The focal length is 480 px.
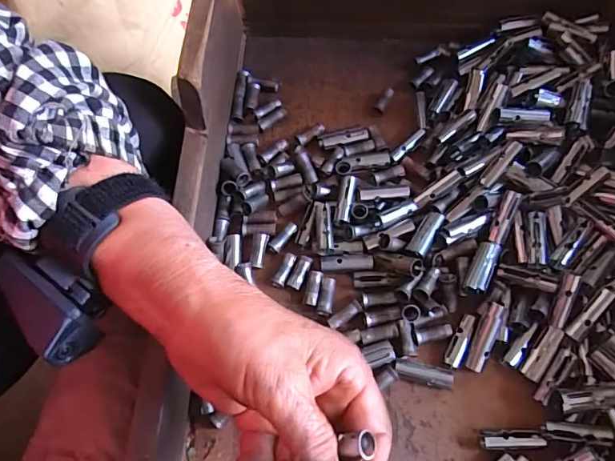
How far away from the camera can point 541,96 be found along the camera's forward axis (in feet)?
1.113

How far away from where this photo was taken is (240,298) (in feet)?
0.734

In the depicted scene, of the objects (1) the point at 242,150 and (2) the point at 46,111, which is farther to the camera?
(1) the point at 242,150

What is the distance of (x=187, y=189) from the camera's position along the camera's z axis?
1.040 feet

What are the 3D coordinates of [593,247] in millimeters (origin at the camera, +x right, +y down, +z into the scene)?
(185, 11, 301)

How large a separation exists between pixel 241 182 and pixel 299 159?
0.047m

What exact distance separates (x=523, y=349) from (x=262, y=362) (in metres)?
0.187

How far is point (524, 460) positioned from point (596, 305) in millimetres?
103

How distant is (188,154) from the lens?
12.93 inches

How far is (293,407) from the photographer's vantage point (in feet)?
0.660

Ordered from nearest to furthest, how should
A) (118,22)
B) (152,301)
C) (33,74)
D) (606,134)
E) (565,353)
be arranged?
(152,301), (33,74), (565,353), (606,134), (118,22)

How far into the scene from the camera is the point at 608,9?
366 millimetres

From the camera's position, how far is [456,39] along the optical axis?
420 millimetres

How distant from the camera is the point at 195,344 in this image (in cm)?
22.3

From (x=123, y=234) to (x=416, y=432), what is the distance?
0.211 m

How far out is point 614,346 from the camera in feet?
0.914

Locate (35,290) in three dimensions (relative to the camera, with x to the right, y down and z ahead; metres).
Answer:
(-0.143, 0.032, 0.256)

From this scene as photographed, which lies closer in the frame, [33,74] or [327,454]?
[327,454]

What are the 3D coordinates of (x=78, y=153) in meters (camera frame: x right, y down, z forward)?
(-0.121, -0.041, 0.257)

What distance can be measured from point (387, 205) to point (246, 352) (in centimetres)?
17.9

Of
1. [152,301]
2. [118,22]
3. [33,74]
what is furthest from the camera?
[118,22]

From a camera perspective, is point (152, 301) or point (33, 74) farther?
point (33, 74)

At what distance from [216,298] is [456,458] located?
184 mm
